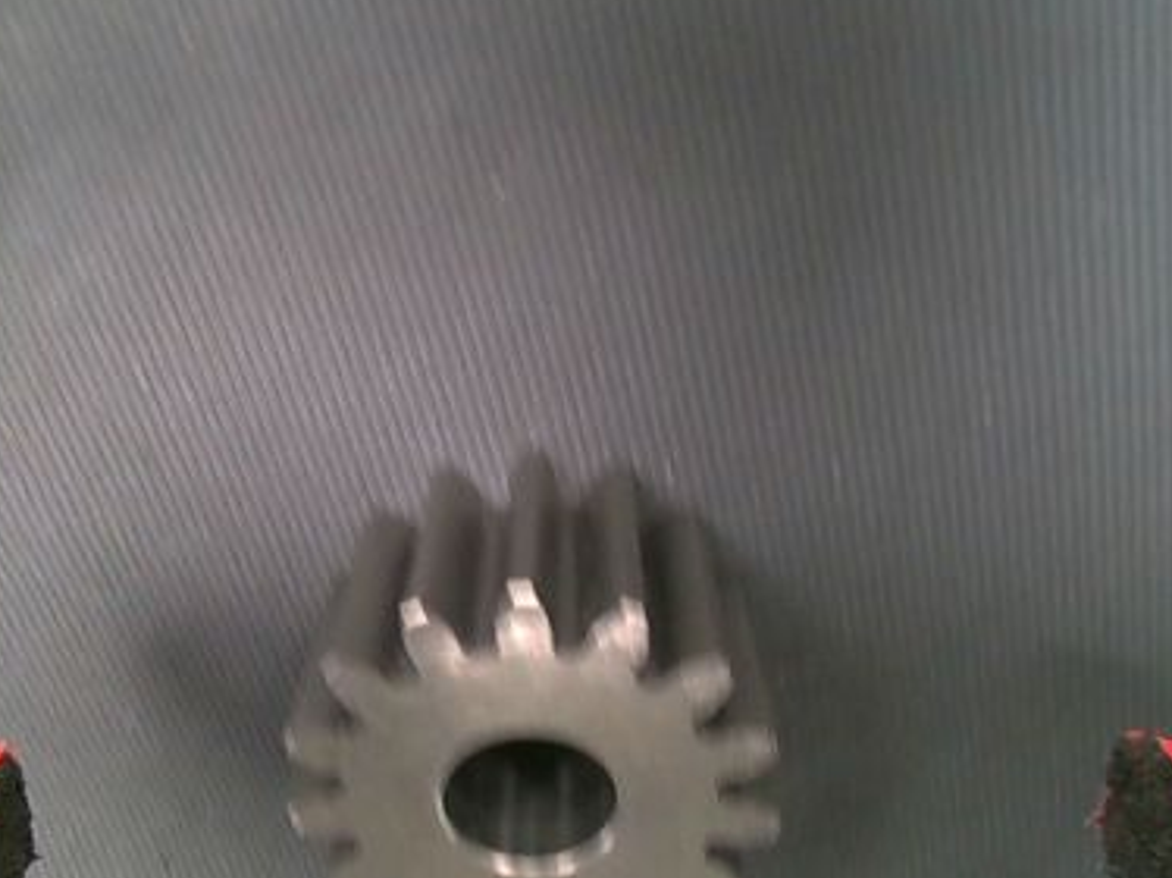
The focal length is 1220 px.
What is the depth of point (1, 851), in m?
0.091
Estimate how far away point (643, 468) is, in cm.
11.4
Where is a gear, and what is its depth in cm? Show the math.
Pixel: (528, 725)
Edges: (301, 771), (753, 665)
Size in pixels = sqrt((753 - 301)^2 + (771 - 665)^2) = 464 px
True size ≈ 3.9 cm
Depth = focal length * true size / size in pixels = 1220 * 3.9 / 464 = 10.3 cm
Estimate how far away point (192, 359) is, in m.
0.112
